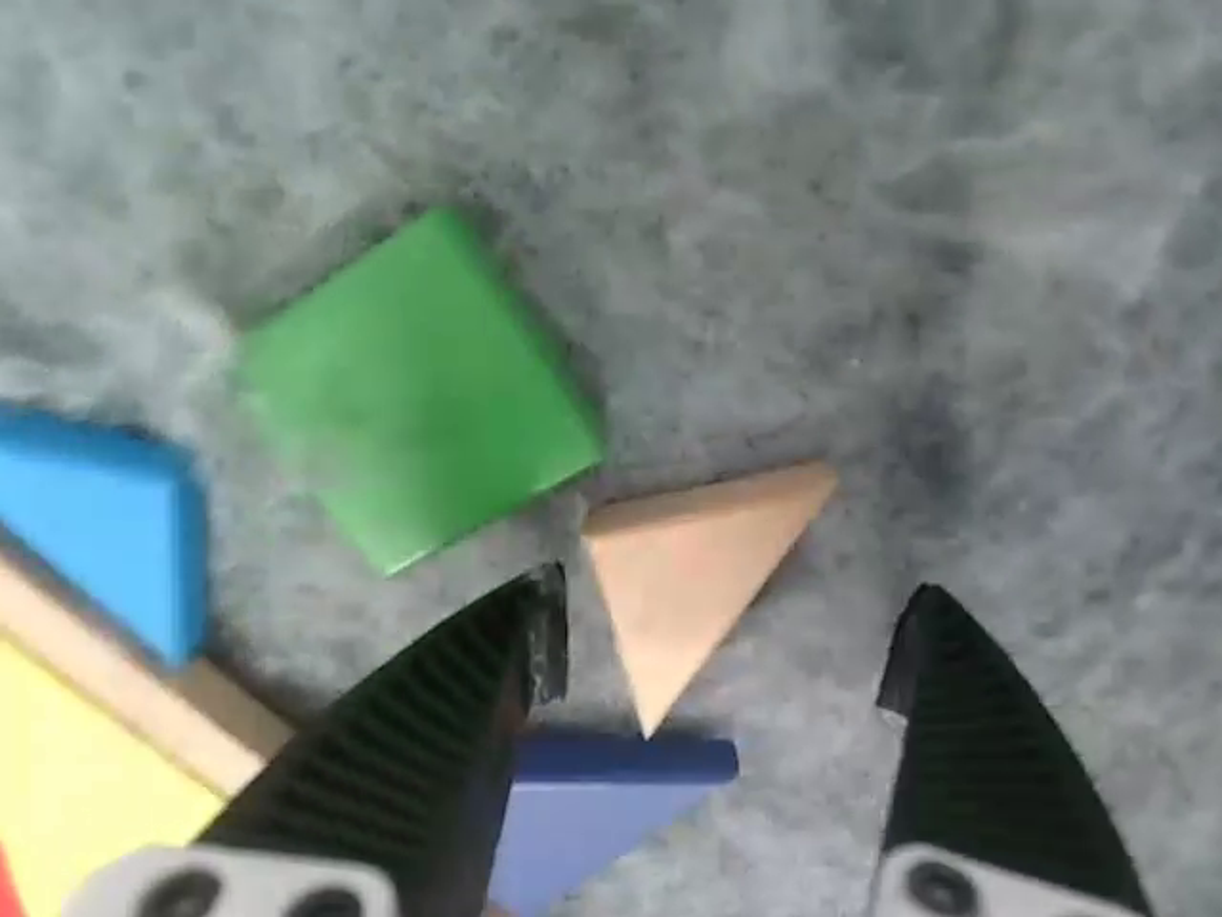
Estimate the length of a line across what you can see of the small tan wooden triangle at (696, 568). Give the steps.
Actual size ≈ 2.3 cm
Edges: (611, 504), (747, 607)
Apparent size = √((747 − 611)² + (607 − 504)²) = 171 px
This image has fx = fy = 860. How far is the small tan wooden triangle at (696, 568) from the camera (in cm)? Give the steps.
Depth = focal length × actual size ÷ apparent size = 860 × 2.3 ÷ 171 = 11.6 cm
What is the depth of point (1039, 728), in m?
0.09
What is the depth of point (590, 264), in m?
0.11
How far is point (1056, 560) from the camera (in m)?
0.12
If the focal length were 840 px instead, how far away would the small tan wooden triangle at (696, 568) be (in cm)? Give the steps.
Depth = focal length × actual size ÷ apparent size = 840 × 2.3 ÷ 171 = 11.3 cm
